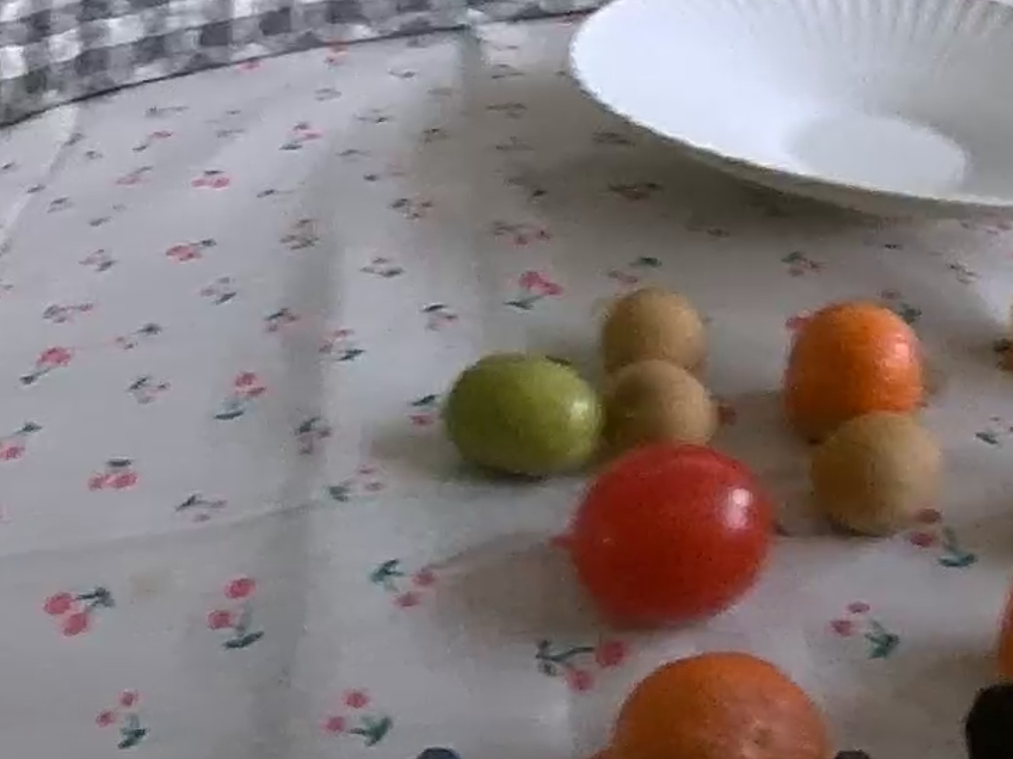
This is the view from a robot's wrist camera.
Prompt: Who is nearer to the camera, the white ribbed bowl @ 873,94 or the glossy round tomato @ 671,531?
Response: The glossy round tomato

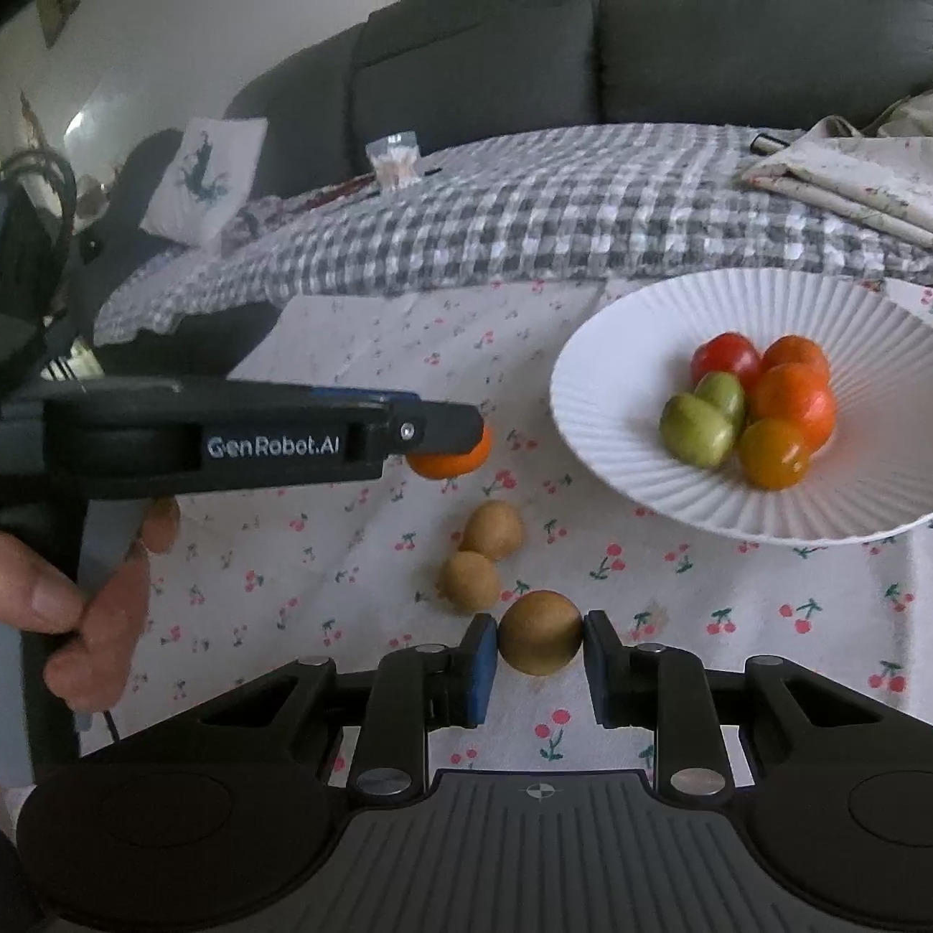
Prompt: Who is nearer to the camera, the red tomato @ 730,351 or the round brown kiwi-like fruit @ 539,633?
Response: The round brown kiwi-like fruit

